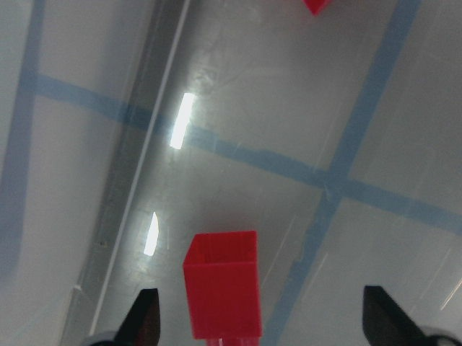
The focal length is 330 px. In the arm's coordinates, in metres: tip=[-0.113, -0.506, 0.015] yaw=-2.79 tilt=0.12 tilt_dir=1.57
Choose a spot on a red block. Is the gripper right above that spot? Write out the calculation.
Red block: pixel (220, 269)
Where the gripper would land: (258, 294)
Gap right in the picture ≈ -0.016 m
Gap up in the picture ≈ 0.024 m
Picture right, in the arm's axes = (cos(yaw), sin(yaw)) = (cos(-2.79), sin(-2.79)) = (-0.939, -0.344)
Picture up, in the arm's axes = (-sin(yaw), cos(yaw)) = (0.344, -0.939)
Move = gap right · picture right + gap up · picture up = -0.016 · (-0.939, -0.344) + 0.024 · (0.344, -0.939) = (0.023, -0.017) m
Goal = tip + move = (-0.113, -0.506) + (0.023, -0.017) = (-0.090, -0.523) m
Distance to move = √(0.023² + (-0.017)²) = 0.029 m
Lined up (within 0.02 m)? 0.029 ≥ 0.02, so no
